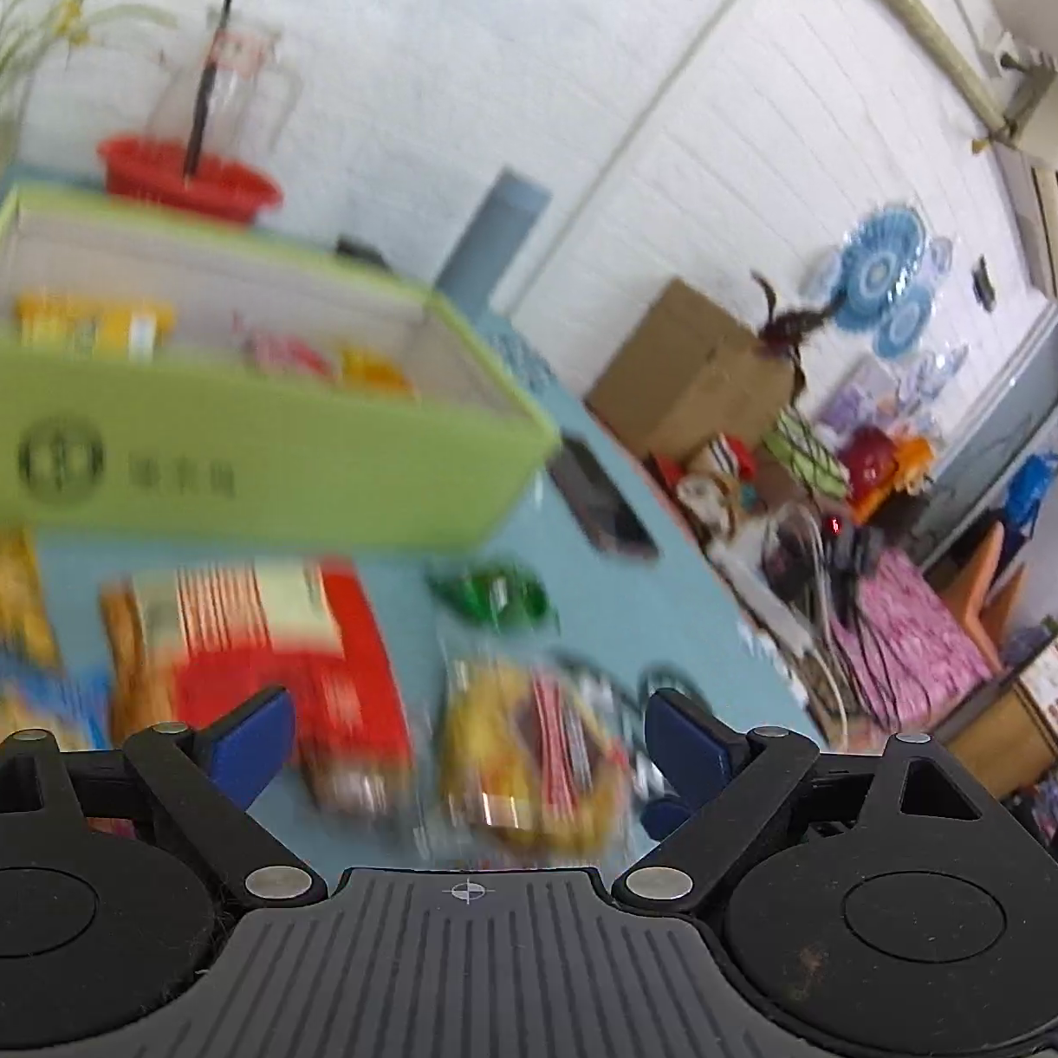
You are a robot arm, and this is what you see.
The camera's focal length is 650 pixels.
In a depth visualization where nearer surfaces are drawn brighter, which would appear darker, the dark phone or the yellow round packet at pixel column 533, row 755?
the dark phone
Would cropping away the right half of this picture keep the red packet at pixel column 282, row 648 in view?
yes
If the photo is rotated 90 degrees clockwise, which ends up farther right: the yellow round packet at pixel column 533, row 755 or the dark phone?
the dark phone
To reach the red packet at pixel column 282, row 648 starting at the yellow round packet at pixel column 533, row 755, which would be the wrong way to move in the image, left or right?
right
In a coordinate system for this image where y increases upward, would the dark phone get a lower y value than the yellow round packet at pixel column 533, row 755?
no
